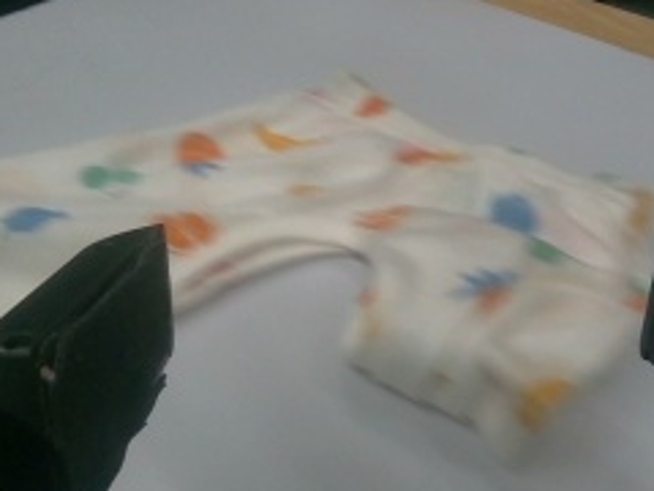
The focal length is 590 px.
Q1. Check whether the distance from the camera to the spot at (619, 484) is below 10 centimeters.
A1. No

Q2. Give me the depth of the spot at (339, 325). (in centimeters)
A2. 25.2

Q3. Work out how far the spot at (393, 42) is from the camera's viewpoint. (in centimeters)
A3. 41.7

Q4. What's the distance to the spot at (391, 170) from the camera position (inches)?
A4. 11.9

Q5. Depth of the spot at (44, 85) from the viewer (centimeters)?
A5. 40.6

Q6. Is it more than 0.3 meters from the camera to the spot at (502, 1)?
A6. Yes

